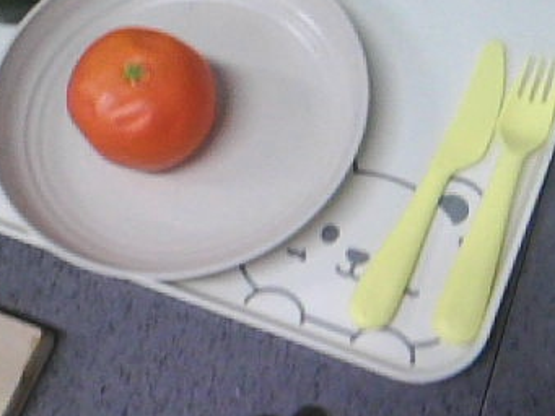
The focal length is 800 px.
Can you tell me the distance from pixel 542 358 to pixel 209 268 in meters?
0.162

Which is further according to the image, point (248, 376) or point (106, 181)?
point (106, 181)

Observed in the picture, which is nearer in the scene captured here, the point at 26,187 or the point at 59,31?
the point at 26,187

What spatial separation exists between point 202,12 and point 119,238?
0.463 feet

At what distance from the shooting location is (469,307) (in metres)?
0.369

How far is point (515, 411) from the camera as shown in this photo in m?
0.360

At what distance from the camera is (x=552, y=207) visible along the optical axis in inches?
15.58

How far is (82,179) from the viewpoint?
42.8 centimetres

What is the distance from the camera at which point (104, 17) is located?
0.466 m

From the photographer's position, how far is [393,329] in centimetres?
37.5

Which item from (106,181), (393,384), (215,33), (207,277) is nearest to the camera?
(393,384)

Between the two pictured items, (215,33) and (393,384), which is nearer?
(393,384)

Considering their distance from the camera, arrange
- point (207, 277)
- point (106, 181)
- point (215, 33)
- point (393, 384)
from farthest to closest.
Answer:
point (215, 33) > point (106, 181) > point (207, 277) > point (393, 384)

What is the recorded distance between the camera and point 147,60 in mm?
381

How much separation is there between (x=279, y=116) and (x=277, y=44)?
0.044 m

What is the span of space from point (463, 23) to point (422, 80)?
40 mm

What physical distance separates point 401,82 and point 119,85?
5.83 inches

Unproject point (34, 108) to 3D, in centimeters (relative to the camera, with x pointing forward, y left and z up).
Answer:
(44.7, 13.3, 5.5)

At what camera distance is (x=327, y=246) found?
0.397 meters

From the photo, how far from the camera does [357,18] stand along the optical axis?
0.448 meters

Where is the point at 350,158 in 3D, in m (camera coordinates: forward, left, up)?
(0.385, -0.035, 0.024)

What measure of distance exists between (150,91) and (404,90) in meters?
0.135

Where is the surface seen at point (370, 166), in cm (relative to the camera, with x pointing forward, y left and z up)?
(41.1, -4.8, 2.1)
